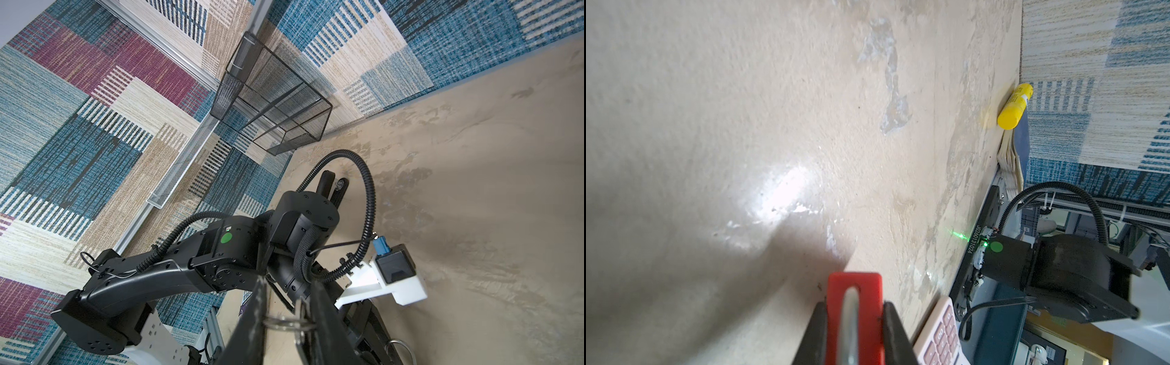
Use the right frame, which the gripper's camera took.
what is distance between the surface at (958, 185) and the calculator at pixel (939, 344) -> 16.1 cm.
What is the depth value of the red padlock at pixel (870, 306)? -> 8.4 cm.
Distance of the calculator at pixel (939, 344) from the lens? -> 25.1 cm.
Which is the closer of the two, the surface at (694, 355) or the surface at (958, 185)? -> The surface at (694, 355).
